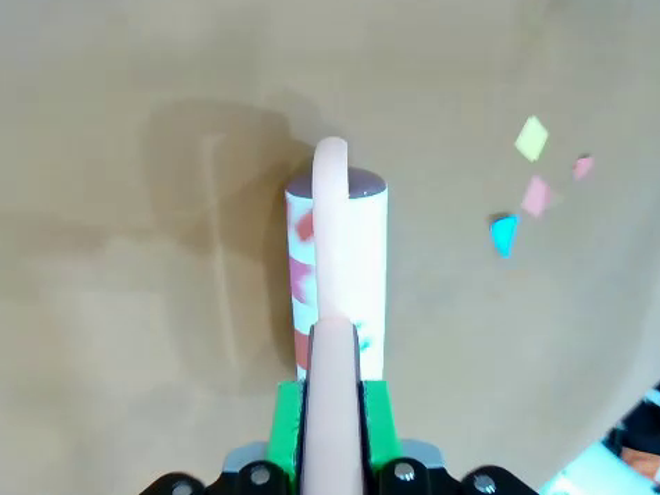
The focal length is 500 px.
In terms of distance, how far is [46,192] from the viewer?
0.541 ft

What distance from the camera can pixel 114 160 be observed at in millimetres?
176

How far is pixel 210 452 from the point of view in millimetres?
239

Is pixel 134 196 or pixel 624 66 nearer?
pixel 134 196

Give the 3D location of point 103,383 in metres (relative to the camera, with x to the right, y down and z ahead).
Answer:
(-0.098, 0.057, 0.197)

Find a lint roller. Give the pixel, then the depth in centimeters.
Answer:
[336, 256], 15.1 centimeters

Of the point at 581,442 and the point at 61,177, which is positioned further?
the point at 581,442

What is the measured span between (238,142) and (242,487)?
0.140m

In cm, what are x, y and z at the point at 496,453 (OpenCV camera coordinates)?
(15.1, 18.4, 41.0)

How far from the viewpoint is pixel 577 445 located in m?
0.538

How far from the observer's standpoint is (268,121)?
20.6 centimetres

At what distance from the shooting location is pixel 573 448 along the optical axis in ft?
1.748

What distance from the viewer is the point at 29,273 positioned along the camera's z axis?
0.169 m

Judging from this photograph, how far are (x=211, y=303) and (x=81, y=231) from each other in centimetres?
6.6

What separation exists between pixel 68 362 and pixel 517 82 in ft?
0.921

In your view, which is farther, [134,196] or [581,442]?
[581,442]

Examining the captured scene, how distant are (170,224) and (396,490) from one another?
139 mm

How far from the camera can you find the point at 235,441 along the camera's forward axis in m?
0.246
